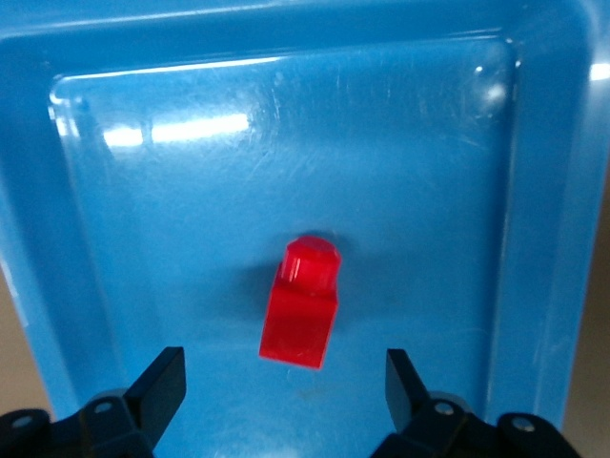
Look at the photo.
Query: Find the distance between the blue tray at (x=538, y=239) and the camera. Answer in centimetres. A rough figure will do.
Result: Roughly 17 centimetres.
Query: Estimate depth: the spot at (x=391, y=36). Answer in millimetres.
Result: The spot at (x=391, y=36) sits about 153 millimetres away.
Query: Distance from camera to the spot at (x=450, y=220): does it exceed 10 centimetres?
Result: Yes.
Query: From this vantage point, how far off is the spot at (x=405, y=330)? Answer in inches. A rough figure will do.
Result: About 8 inches.
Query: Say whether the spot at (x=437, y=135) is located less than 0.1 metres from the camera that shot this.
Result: No.
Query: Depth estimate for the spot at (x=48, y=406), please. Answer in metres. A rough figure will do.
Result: Roughly 0.23 metres.
